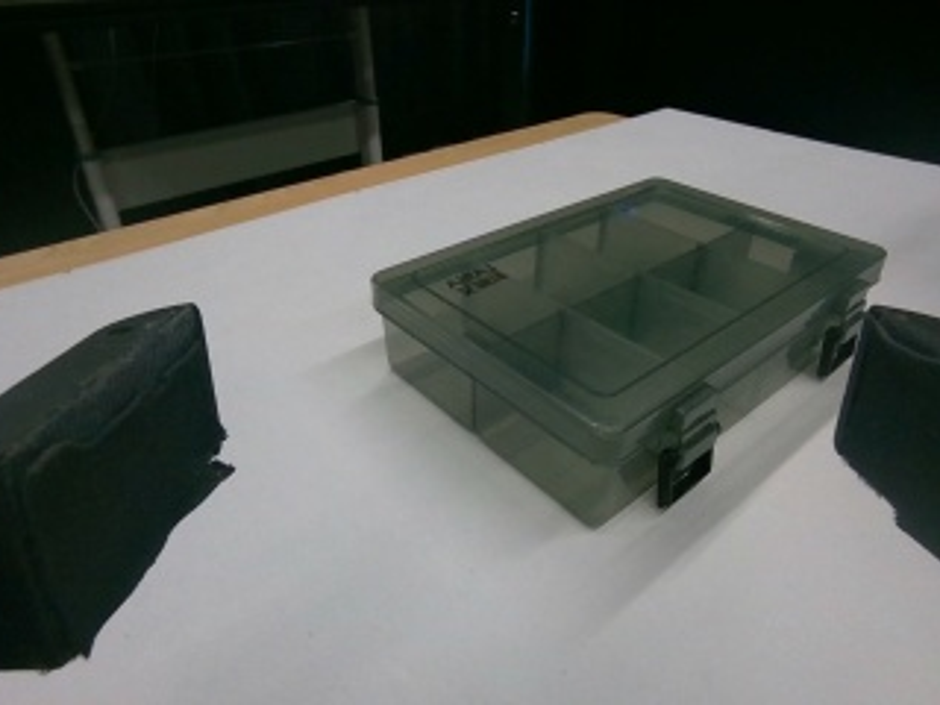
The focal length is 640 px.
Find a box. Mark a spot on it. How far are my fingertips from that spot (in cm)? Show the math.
Where the fingertips would meet: at (542, 389), depth ~ 11.2 cm
Box: at (600, 330), depth ~ 23.9 cm
Forward = object depth - fingertip depth = 23.9 - 11.2 = 12.7 cm
Right of the fingertips ~ 3.4 cm
Down from the fingertips ~ -1.4 cm
Straight-line distance = sqrt(forward**2 + right**2 + down**2) = sqrt(12.7**2 + 3.4**2 + (-1.4)**2) = 13.2 cm
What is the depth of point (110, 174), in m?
1.470
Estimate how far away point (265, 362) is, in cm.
29.6
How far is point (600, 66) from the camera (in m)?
1.422
